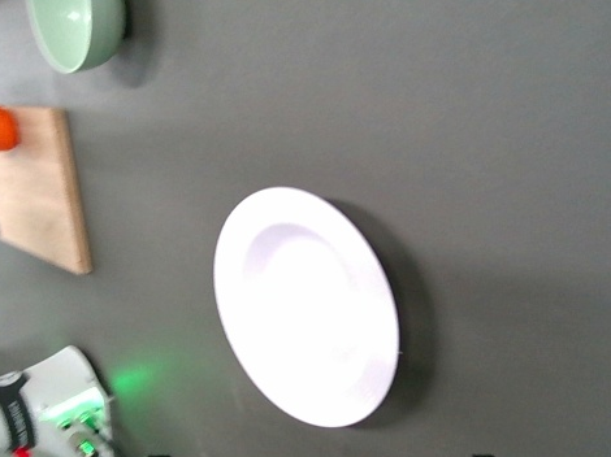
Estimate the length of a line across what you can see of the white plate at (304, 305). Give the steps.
Real span ≈ 21.5 cm
Edges: (251, 196), (363, 420)
Span in pixels = √((363 - 251)² + (420 - 196)²) = 250 px
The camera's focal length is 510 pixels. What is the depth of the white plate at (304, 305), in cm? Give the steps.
Depth = focal length · real span / span in pixels = 510 · 21.5 / 250 = 43.9 cm
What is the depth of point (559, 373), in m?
0.34
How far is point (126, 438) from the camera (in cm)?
84.6
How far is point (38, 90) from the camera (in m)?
0.70
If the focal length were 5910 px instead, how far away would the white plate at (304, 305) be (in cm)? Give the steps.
Depth = focal length · real span / span in pixels = 5910 · 21.5 / 250 = 508.3 cm
